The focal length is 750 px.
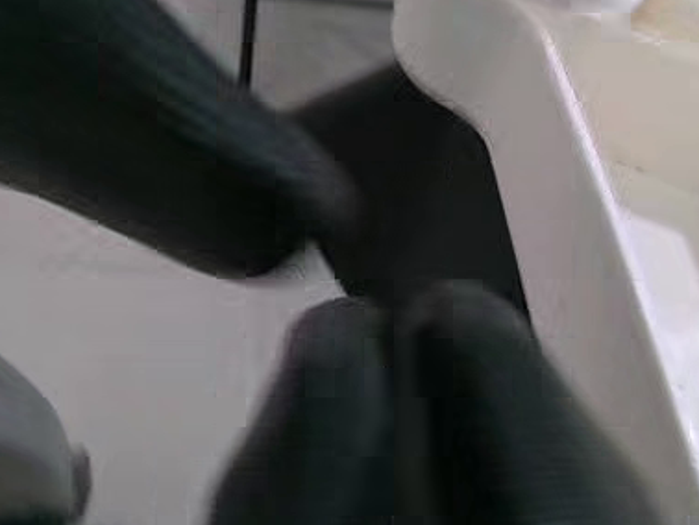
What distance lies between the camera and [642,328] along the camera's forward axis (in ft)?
0.359

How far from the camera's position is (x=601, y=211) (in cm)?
12.6

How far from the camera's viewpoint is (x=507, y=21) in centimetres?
16.1

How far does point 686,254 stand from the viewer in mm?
171

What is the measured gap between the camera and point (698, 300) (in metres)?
0.165

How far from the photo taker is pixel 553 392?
0.236 ft

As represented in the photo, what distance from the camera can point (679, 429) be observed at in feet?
0.316

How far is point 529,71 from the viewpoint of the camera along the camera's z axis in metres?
0.156

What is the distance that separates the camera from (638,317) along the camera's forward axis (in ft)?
0.364
